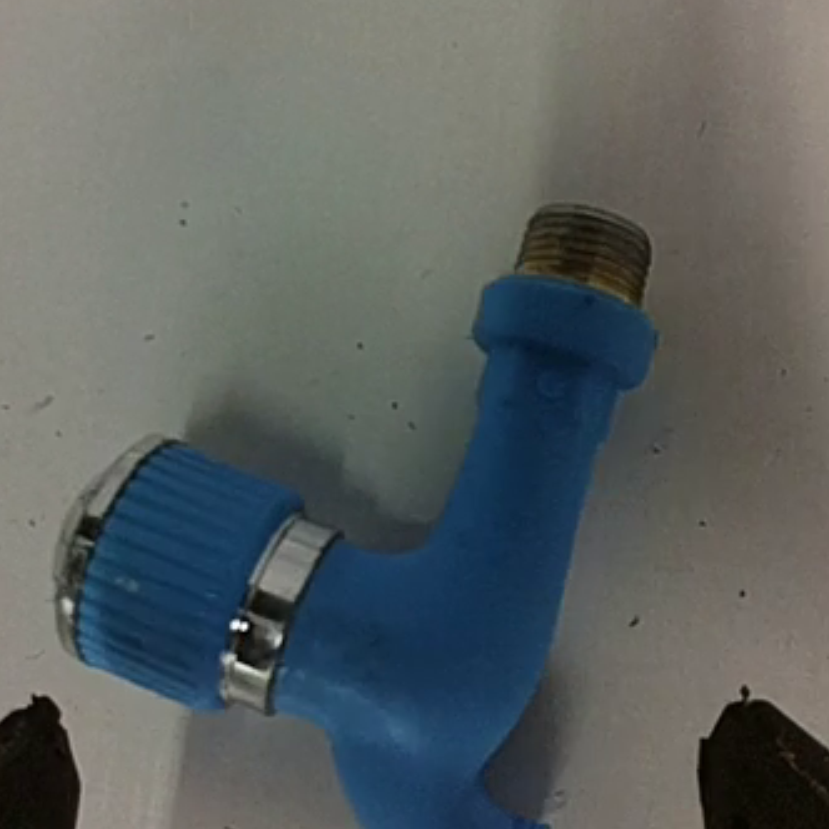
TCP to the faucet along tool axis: 22 mm
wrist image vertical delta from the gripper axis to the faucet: up 8 mm
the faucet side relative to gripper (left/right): left
